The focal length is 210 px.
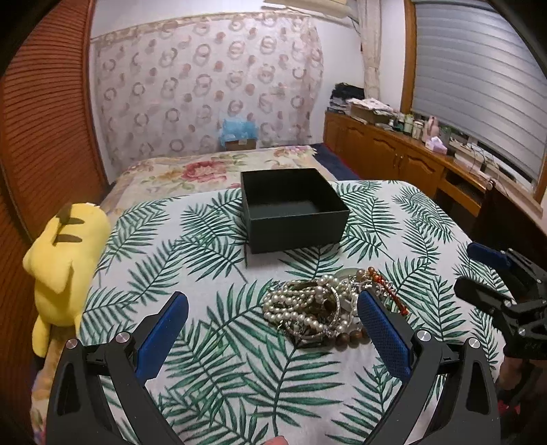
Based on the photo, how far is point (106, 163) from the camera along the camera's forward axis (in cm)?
157.1

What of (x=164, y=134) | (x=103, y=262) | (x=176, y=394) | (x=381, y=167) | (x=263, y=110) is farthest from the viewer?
(x=263, y=110)

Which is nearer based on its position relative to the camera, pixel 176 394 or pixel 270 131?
pixel 176 394

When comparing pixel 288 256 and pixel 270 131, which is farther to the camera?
pixel 270 131

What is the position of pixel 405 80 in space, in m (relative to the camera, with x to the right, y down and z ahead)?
(1.242, -1.424, 1.283)

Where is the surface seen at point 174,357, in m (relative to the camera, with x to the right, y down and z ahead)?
(-0.095, 0.119, 0.161)

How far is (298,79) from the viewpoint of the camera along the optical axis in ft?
5.629

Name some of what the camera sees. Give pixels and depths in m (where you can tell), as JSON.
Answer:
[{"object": "floral cover", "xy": [212, 168], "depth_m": 1.166}, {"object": "yellow plush toy", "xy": [65, 253]}]

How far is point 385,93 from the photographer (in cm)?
158.6

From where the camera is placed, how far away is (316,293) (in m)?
0.197

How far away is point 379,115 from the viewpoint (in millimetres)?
1420

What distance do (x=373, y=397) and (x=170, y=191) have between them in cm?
107.8

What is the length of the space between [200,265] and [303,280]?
12.7 cm

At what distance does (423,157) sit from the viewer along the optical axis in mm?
1090

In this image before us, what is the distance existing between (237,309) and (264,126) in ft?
6.967

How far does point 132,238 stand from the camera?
279 millimetres

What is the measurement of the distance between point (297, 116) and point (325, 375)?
7.462 feet

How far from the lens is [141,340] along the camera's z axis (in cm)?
6.3
